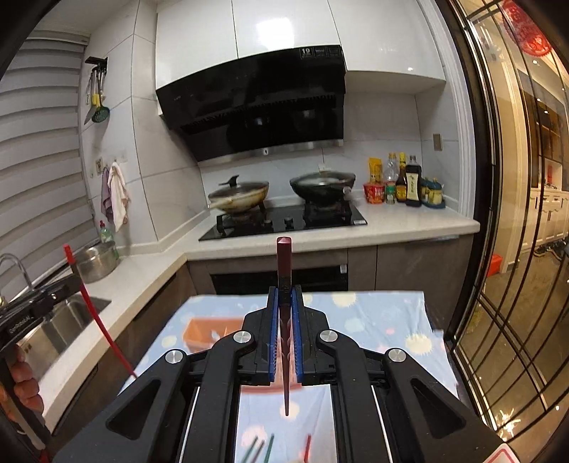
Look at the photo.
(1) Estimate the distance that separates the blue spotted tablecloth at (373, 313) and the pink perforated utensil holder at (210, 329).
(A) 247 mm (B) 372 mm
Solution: B
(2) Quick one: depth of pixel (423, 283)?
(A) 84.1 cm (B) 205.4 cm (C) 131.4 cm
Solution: A
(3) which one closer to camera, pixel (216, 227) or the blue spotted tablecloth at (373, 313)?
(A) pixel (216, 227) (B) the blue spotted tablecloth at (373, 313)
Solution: B
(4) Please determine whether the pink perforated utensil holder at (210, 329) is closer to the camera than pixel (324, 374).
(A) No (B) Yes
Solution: A
